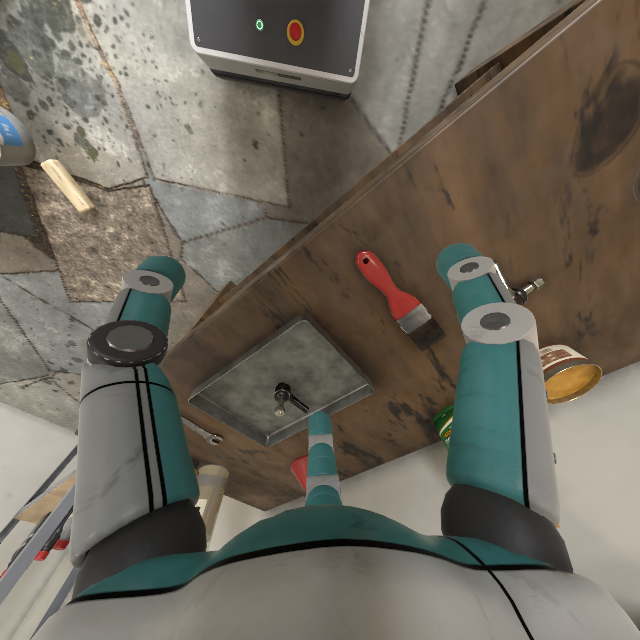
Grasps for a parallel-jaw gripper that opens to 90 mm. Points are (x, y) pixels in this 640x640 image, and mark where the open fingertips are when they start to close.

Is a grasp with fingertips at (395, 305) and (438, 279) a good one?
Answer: No

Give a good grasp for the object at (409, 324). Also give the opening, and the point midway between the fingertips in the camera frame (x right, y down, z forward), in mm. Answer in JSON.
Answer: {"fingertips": [[383, 314], [418, 289]], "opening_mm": 67, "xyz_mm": [132, -29, 371]}

